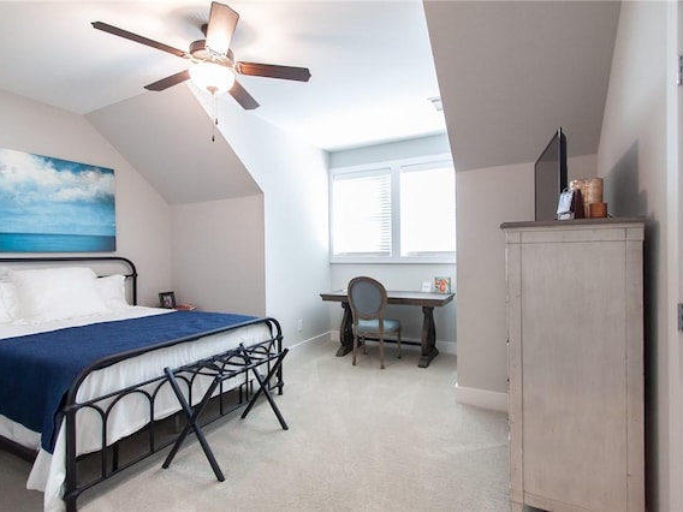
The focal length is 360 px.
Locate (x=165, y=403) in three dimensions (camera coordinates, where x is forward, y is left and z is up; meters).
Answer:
(2.17, 1.05, -0.88)

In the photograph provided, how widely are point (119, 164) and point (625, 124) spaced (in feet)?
14.3

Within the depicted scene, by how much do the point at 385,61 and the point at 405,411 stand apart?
2.58 m

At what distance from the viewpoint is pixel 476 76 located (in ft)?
7.09

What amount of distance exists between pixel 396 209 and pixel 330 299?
1.41 m

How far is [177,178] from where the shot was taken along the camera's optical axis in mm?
4031

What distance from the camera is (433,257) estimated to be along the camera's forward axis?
4371 mm

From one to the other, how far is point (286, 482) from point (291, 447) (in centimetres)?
33

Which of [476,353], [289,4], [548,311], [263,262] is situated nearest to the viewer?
[548,311]

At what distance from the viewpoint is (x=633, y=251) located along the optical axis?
1.43m

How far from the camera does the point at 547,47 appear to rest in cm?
194

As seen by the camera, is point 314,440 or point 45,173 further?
point 45,173

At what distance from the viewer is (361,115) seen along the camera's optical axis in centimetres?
367

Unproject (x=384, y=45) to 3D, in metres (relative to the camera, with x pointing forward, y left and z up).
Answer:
(2.41, -0.28, 1.40)

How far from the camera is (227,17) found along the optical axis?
6.05ft

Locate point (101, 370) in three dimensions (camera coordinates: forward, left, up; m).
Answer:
(1.84, 1.22, -0.58)

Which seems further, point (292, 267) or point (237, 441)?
point (292, 267)

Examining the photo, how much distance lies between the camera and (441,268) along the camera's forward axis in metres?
4.33

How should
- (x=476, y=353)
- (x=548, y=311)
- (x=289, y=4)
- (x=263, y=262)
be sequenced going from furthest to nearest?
(x=263, y=262)
(x=476, y=353)
(x=289, y=4)
(x=548, y=311)

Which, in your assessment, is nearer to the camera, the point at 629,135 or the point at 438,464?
the point at 629,135

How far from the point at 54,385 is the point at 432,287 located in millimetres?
3550

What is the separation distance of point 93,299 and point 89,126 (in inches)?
71.5

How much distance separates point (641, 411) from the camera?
1.41 meters
